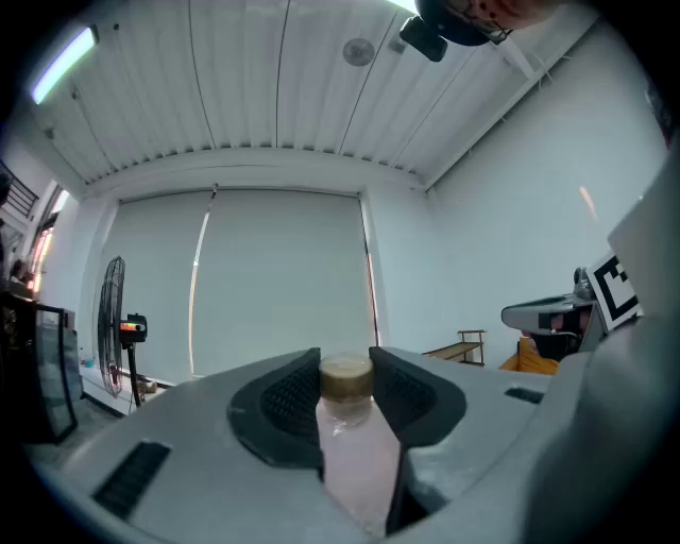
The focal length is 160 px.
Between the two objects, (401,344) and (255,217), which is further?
(255,217)

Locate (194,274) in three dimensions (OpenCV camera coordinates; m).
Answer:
(-1.396, 0.046, 1.245)

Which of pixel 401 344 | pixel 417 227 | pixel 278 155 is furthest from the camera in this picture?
pixel 417 227

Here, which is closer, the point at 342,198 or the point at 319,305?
the point at 319,305

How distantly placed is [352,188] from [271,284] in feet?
4.867

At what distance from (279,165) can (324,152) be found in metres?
0.567

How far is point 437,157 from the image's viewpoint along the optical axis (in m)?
1.696

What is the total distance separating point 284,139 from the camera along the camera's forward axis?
144.6 centimetres

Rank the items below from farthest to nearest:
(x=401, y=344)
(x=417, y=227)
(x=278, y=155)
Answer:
(x=417, y=227) > (x=278, y=155) > (x=401, y=344)

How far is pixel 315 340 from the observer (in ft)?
4.549

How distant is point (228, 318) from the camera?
1.238 metres

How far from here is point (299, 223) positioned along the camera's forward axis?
1.662 metres

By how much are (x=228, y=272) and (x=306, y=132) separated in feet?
5.454

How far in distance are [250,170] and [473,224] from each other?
259.0cm

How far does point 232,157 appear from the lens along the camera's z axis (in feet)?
4.504

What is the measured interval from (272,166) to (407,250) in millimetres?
1748

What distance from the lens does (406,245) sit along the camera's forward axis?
168.3cm

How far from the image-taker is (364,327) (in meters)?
1.542

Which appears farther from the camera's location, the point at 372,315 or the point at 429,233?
the point at 429,233

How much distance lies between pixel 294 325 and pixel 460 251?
201.7 centimetres

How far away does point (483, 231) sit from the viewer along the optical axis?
136.3 centimetres

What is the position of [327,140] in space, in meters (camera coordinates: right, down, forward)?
(-0.131, -1.464, 1.526)

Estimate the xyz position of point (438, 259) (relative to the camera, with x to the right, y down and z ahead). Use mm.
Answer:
(1199, -123, 1766)
